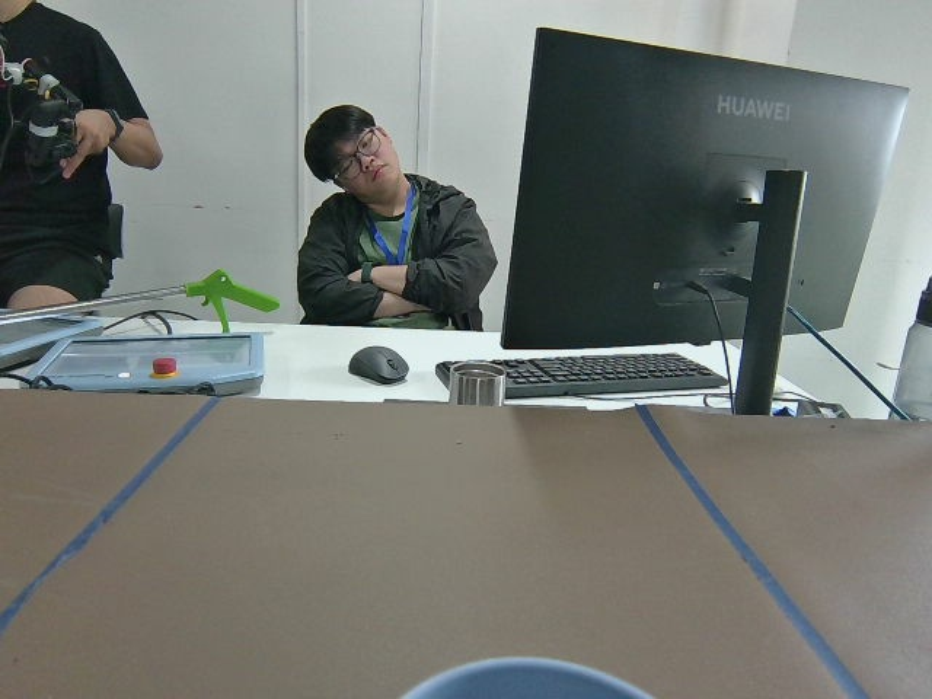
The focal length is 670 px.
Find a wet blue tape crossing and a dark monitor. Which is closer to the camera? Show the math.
Wet blue tape crossing: at (791, 610), depth ≈ 36.6 cm
Dark monitor: at (651, 141), depth ≈ 69.1 cm
Depths: 36.6 < 69.1
Closer to the camera: wet blue tape crossing
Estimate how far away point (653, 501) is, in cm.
47.7
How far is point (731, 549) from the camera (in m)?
0.421
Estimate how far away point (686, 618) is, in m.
0.354
